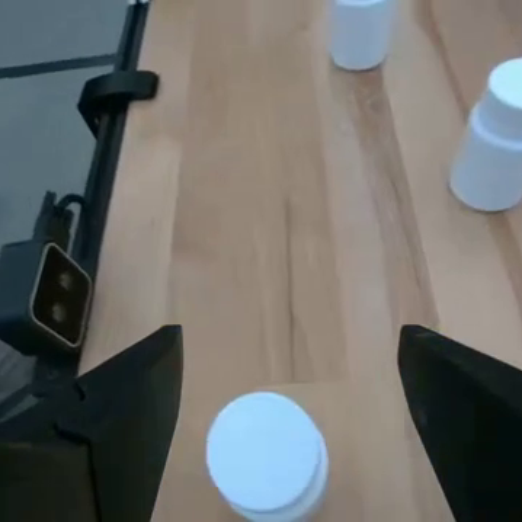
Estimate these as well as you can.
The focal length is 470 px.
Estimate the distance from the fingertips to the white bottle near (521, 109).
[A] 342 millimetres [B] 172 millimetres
[B]
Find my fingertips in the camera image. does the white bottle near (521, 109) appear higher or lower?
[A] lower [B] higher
[B]
